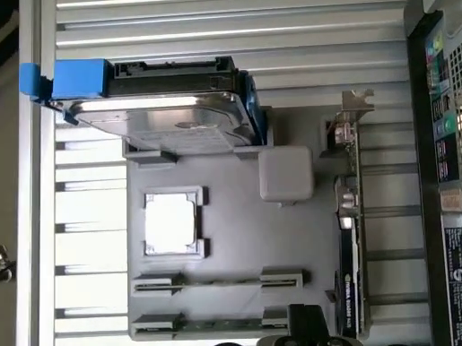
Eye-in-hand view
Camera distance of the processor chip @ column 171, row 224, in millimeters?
309 mm

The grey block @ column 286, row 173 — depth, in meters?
0.184 m

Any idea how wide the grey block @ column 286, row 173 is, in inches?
1.1 in

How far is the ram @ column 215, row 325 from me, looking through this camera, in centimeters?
30.5 cm

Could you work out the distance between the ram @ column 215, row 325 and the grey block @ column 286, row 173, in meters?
0.187 m

